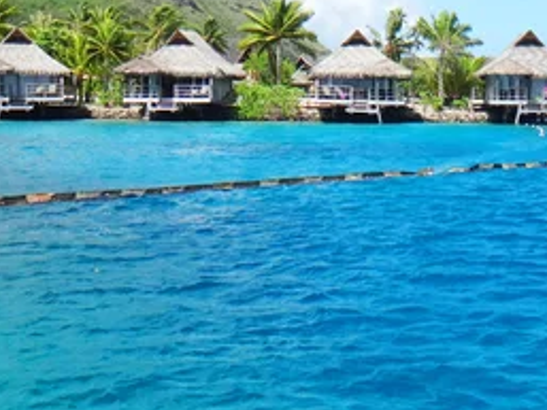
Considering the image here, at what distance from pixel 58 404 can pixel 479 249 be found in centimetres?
860

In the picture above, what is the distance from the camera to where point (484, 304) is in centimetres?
1081

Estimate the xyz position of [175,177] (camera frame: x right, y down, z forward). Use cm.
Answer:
(-276, -79, 2737)

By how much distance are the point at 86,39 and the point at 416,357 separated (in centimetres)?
5703

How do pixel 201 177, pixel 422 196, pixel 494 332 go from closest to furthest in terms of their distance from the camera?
1. pixel 494 332
2. pixel 422 196
3. pixel 201 177

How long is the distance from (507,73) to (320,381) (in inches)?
1975

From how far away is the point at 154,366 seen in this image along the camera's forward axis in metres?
8.67

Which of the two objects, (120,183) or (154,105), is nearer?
(120,183)

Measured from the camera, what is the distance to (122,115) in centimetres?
6123

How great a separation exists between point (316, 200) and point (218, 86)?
41.2m

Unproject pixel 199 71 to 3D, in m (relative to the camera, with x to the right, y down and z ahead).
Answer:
(-4.46, -8.21, 58.05)

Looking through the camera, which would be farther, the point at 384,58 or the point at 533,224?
the point at 384,58

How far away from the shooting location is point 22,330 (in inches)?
397

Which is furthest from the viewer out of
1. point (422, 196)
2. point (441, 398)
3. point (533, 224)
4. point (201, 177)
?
point (201, 177)

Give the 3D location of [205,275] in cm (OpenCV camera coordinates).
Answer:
(-90, 95, 1277)

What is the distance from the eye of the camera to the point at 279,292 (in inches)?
459

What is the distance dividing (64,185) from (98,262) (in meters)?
11.0

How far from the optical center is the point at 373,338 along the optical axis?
9371mm

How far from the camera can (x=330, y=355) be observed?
8815 mm

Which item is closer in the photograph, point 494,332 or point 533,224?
point 494,332

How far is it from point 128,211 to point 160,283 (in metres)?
7.32

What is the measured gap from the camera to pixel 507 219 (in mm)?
18060

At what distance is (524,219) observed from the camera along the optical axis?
1809 centimetres
